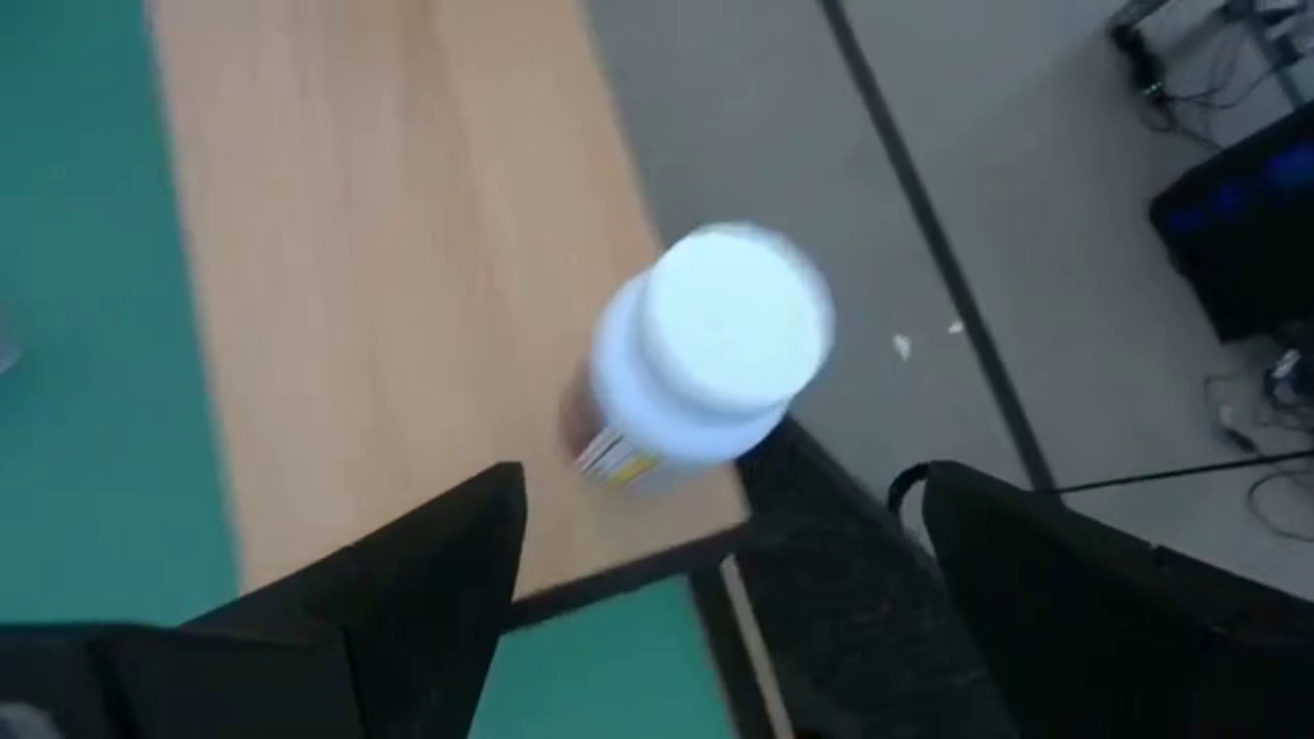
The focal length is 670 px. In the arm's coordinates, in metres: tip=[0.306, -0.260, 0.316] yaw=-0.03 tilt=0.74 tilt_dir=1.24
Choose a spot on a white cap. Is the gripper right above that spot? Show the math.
White cap: pixel (736, 310)
Going straight down, the gripper lands at: (566, 562)
Offset right in the image: about 0.022 m
Offset up in the image: about 0.055 m
Image right, in the arm's axes = (cos(yaw), sin(yaw)) = (cos(-0.03), sin(-0.03)) = (1.000, -0.030)
Image up, in the arm's axes = (-sin(yaw), cos(yaw)) = (0.030, 1.000)
Move = offset right * image right + offset up * image up = 0.022 * (1.000, -0.030) + 0.055 * (0.030, 1.000) = (0.024, 0.054) m
Target = tip + move = (0.306, -0.260) + (0.024, 0.054) = (0.330, -0.206) m
Length of the move = sqrt(0.024^2 + 0.054^2) = 0.059 m
Lined up (within 0.02 m)? 0.059 >= 0.02, so no
